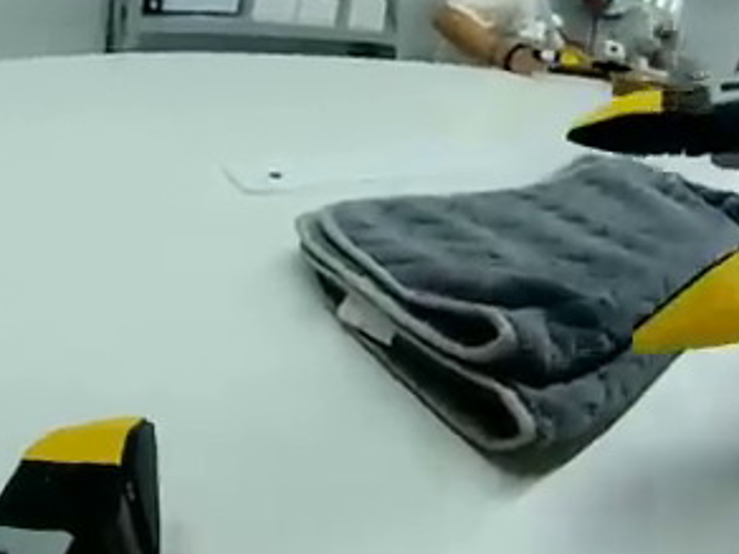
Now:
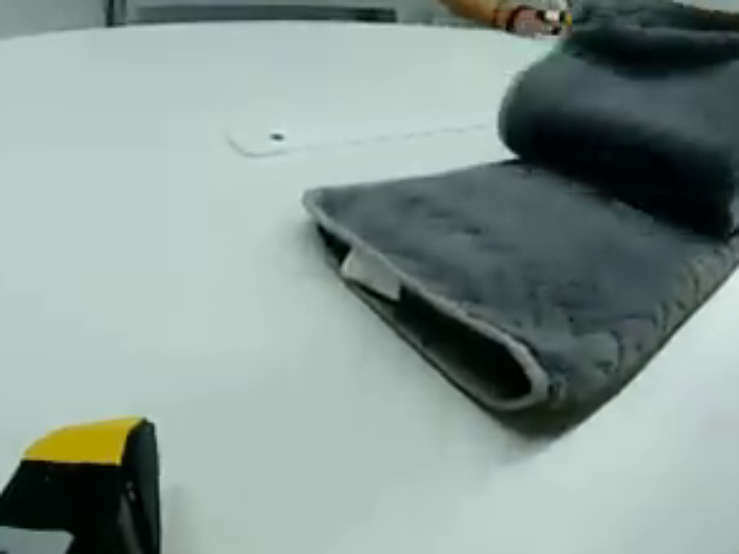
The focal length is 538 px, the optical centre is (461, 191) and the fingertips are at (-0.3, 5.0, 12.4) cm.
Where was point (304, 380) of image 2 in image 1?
[300, 415]
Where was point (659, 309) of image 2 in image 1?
[645, 353]
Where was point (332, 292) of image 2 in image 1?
[329, 330]
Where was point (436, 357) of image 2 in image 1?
[429, 398]
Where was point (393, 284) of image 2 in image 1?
[387, 331]
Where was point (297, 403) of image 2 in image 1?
[293, 437]
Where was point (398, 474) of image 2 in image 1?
[392, 507]
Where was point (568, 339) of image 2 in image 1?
[556, 384]
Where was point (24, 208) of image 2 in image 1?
[25, 233]
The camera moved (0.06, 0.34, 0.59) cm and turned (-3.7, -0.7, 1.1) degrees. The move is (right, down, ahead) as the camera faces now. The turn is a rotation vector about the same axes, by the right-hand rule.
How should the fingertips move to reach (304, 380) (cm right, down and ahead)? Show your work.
Same point in image 1: (300, 415)
Lens distortion: too large to triangulate
Depth by eye ≈ 16.9 cm
Right of the camera ≈ -5.3 cm
Down from the camera ≈ 6.4 cm
Offset = (right, down, depth) - fingertips = (-5.3, 6.4, 16.9) - (-0.3, 5.0, 12.4) = (-5.0, 1.4, 4.5) cm
Between the fingers? no
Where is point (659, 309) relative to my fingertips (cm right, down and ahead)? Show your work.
Same point in image 1: (645, 353)
Lens distortion: too large to triangulate
Depth by eye ≈ 22.6 cm
Right of the camera ≈ 8.9 cm
Down from the camera ≈ 5.3 cm
Offset = (right, down, depth) - fingertips = (8.9, 5.3, 22.6) - (-0.3, 5.0, 12.4) = (9.2, 0.3, 10.2) cm
Between the fingers? no
